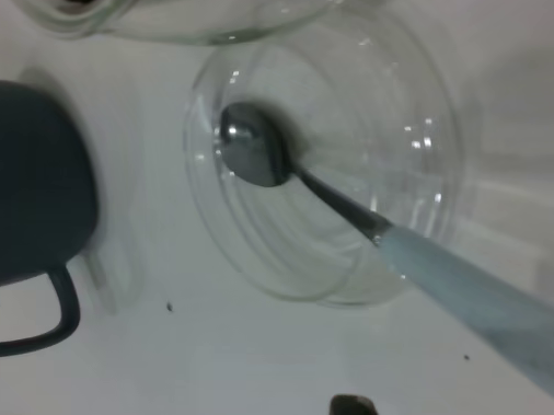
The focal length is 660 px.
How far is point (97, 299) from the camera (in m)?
0.350
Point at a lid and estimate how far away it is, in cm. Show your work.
Position in the image: (354, 88)
Endpoints: (277, 38), (379, 300)
Size in the image = sqrt((379 - 277)^2 + (300 - 38)^2) = 281 px
Actual size ≈ 8.3 cm
Distance from the camera = focal length * actual size / size in the image = 660 * 8.3 / 281 = 19.5 cm
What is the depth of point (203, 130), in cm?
23.6
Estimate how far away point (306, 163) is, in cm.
20.3
